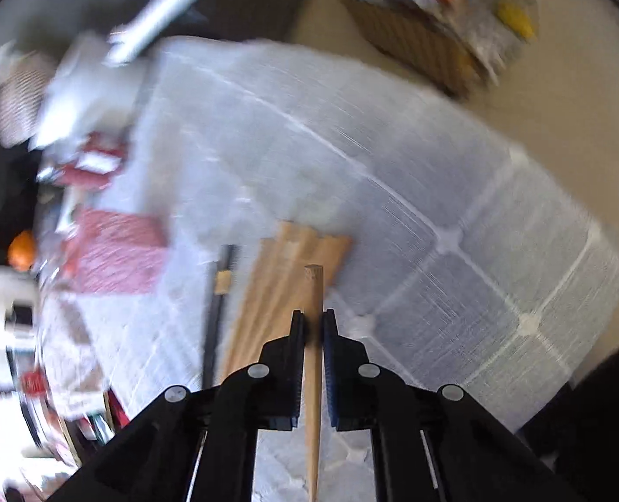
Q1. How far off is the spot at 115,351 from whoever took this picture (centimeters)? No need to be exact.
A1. 35 centimeters.

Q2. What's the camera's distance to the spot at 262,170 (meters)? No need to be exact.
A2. 0.21 meters.

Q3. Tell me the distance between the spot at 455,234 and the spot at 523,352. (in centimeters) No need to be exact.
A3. 9 centimeters.

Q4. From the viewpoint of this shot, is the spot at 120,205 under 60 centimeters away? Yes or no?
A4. Yes.

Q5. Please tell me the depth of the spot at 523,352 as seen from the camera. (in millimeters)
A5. 111 millimeters.

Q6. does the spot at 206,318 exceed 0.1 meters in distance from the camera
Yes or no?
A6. Yes.

